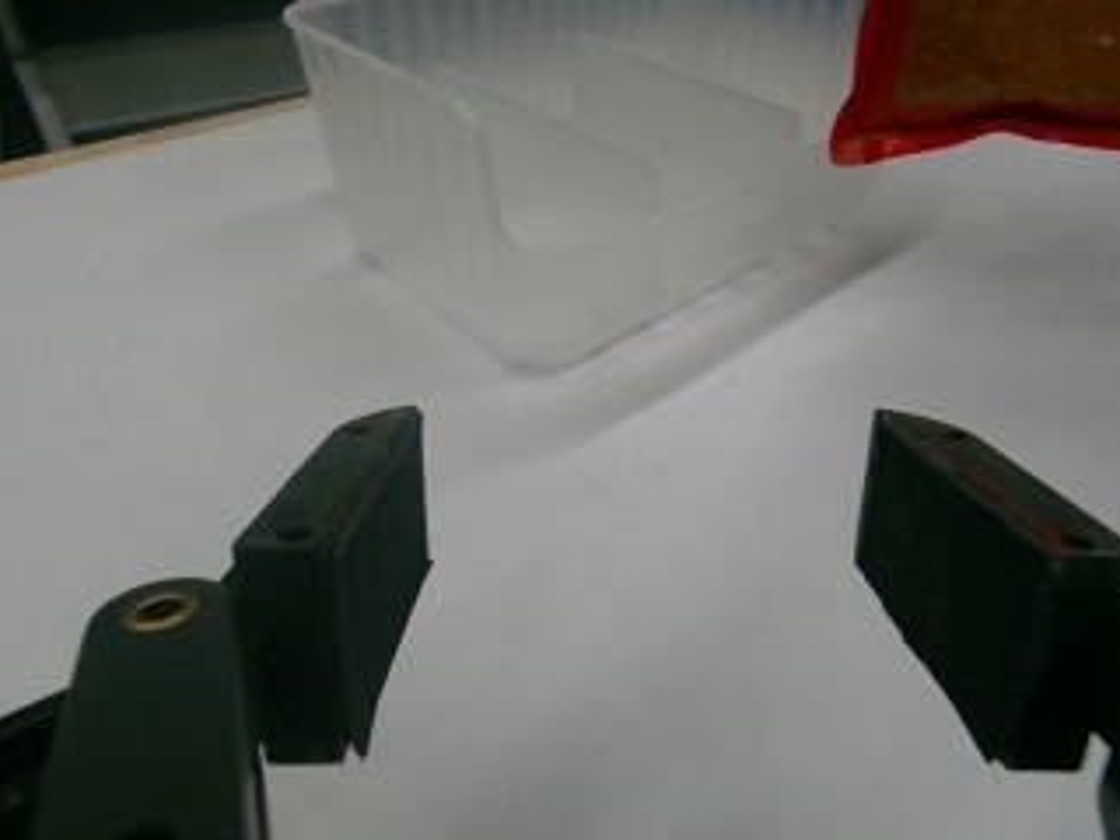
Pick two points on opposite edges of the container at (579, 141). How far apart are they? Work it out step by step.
True span ≈ 22.5 cm
Opposite edges: (341, 183), (866, 183)
Span in the image = 866 - 341 = 525 px
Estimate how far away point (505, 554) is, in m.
0.209
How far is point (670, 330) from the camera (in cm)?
28.8
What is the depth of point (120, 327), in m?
0.280
